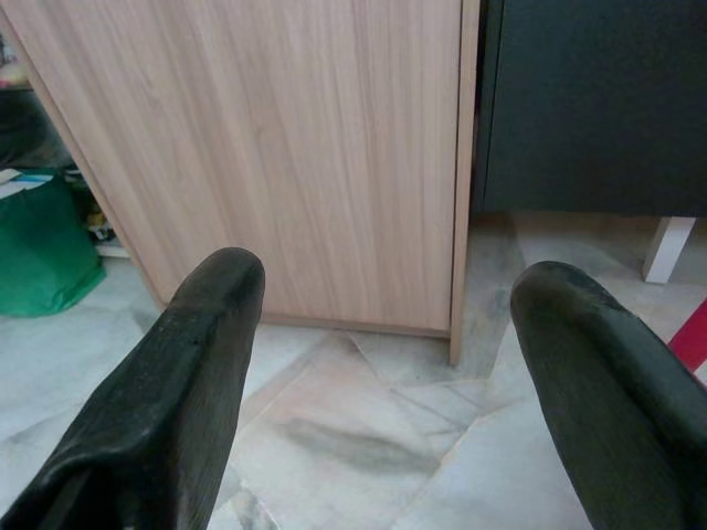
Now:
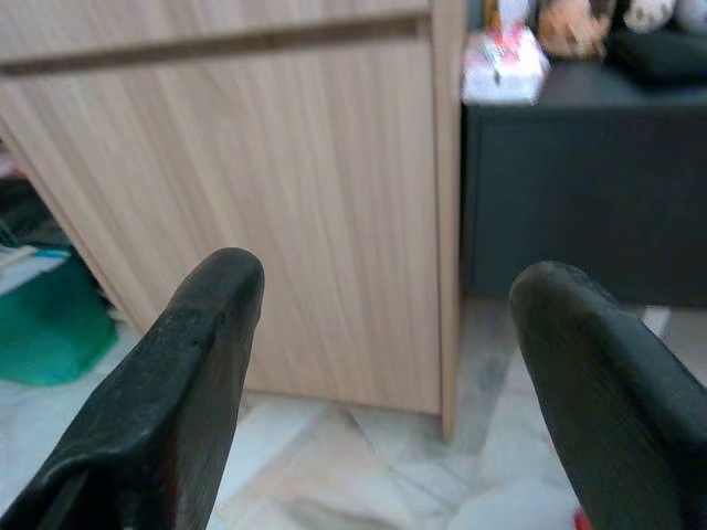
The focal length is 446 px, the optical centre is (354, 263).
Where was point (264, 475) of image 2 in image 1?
[259, 398]
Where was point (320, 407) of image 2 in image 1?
[320, 335]
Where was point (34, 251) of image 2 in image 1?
[18, 175]
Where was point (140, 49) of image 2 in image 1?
out of view
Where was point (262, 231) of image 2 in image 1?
[263, 101]
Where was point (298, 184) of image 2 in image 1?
[305, 36]
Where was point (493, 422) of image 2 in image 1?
[501, 347]
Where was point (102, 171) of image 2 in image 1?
[88, 33]
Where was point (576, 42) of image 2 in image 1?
out of view
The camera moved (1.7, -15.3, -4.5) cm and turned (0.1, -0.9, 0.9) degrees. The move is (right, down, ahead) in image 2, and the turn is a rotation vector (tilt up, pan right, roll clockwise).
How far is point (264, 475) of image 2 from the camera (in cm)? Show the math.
In image 1: (259, 398)
Lens distortion: small
Without the rotation = (259, 398) rotated by (-0.1, 0.9, -0.9) degrees = (268, 400)
Disparity in y = 400 − 475 = -75 px
Pixels from centre = 400 − 263 = 137 px
Depth = (focal length × move down − pixels from centre × move ahead) ÷ disparity = (446 × (-15.3) − 137 × (-4.5)) ÷ (-75) = (-6823.8 − (-616.5)) ÷ (-75) = -6207.3 ÷ (-75) = 82.8 cm
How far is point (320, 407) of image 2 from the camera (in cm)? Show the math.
In image 1: (320, 335)
Lens distortion: small
Without the rotation = (320, 335) rotated by (-0.1, 0.9, -0.9) degrees = (328, 336)
Disparity in y = 336 − 407 = -71 px
Pixels from centre = 336 − 263 = 73 px
Depth = (focal length × move down − pixels from centre × move ahead) ÷ disparity = (446 × (-15.3) − 73 × (-4.5)) ÷ (-71) = (-6823.8 − (-328.5)) ÷ (-71) = -6495.3 ÷ (-71) = 91.5 cm
